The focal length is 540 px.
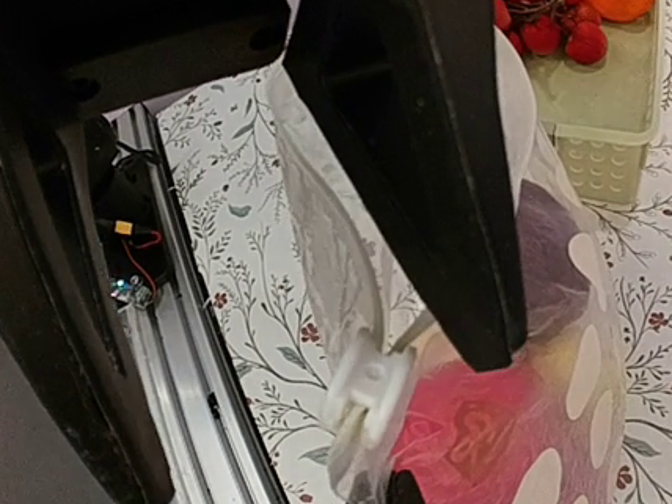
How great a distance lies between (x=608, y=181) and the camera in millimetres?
331

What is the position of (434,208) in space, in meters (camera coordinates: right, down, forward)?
(0.013, -0.006, 0.072)

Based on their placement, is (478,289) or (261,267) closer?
(478,289)

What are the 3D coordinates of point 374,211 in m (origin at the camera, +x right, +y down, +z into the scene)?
(0.006, -0.007, 0.090)

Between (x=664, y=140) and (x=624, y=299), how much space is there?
146 millimetres

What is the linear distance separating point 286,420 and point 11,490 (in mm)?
301

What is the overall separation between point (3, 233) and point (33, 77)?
0.035 metres

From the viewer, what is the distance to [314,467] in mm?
337

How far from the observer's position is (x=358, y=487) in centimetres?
8.5

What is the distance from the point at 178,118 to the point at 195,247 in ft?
0.689

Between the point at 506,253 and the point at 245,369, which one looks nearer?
the point at 506,253

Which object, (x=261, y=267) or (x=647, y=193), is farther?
(x=261, y=267)

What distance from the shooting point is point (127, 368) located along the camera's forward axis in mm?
64

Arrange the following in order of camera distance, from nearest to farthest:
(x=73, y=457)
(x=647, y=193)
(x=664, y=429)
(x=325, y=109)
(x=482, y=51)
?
(x=482, y=51) → (x=325, y=109) → (x=664, y=429) → (x=647, y=193) → (x=73, y=457)

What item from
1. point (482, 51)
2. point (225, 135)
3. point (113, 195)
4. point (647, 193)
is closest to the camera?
point (482, 51)

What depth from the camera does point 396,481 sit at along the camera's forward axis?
87mm

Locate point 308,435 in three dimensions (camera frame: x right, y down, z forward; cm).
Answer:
(-2.0, 12.5, 35.1)

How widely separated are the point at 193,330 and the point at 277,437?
125 millimetres

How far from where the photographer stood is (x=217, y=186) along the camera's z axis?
517mm

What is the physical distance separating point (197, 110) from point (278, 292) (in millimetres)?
295

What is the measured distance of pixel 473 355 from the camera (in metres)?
0.075

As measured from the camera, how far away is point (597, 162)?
318 mm

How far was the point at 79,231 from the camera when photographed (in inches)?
3.09
